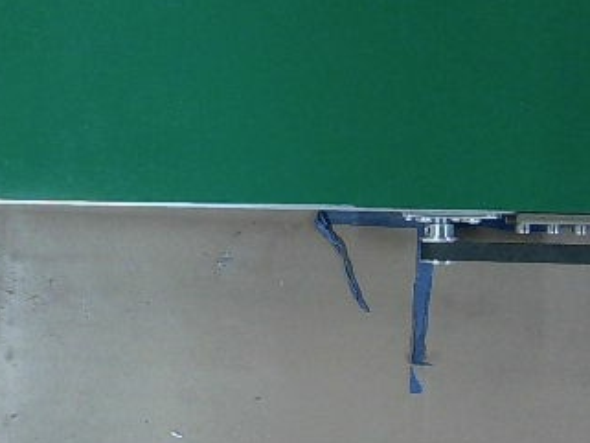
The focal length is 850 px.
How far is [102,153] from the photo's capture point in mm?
435

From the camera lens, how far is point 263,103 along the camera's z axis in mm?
436

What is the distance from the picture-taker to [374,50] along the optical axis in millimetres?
437

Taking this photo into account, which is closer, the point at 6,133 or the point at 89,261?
the point at 6,133

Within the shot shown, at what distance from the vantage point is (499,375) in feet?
1.655

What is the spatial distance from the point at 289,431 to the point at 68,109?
0.737ft

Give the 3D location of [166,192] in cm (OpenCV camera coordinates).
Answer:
(-6.6, -1.5, 43.3)

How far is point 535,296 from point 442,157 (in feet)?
0.402

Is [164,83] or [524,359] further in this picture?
[524,359]

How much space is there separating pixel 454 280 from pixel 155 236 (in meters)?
0.178

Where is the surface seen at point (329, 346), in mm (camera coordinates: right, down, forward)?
(20, 74, 505)

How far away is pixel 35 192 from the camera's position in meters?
0.434

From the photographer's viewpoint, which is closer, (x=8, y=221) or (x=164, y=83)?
(x=164, y=83)

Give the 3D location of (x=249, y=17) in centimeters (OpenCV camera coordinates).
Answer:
(-2.4, -10.5, 43.7)

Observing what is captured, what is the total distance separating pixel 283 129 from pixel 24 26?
145mm

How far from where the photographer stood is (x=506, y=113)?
0.436m

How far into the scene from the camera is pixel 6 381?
506 millimetres

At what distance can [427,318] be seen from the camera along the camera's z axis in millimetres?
505

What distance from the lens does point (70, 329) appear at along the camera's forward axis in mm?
506

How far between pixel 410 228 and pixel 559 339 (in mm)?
106

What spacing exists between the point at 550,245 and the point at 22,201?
27.0 cm
